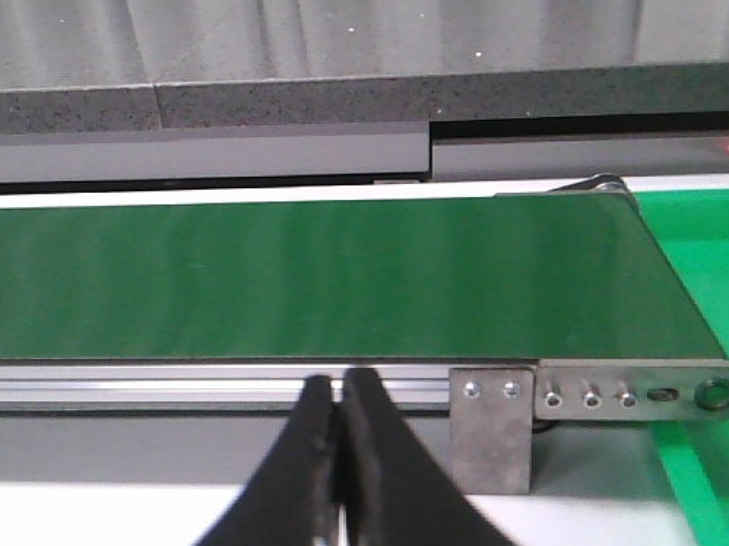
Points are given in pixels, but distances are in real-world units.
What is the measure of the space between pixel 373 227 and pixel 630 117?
0.983 feet

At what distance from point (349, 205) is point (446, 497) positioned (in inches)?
13.71

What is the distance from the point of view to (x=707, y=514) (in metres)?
0.279

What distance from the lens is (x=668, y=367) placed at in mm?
287

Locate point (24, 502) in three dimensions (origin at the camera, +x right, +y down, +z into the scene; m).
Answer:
(-0.156, 0.105, 0.334)

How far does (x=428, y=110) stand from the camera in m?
0.569

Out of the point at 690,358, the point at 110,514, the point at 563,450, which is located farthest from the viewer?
the point at 563,450

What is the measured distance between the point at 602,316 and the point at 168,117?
1.308 ft

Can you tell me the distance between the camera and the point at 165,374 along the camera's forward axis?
0.306m

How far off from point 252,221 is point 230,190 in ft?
0.733

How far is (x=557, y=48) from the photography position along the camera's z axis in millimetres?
596

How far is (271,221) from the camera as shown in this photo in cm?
41.0

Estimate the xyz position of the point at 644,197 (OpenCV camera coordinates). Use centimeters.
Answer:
(19.0, -5.2, 49.8)

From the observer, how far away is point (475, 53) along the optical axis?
60.1 centimetres

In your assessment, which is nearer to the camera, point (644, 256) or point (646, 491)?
point (646, 491)

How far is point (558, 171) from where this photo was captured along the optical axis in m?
0.609

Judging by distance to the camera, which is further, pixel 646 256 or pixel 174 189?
pixel 174 189

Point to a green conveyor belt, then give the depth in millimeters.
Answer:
[253,282], 355 millimeters
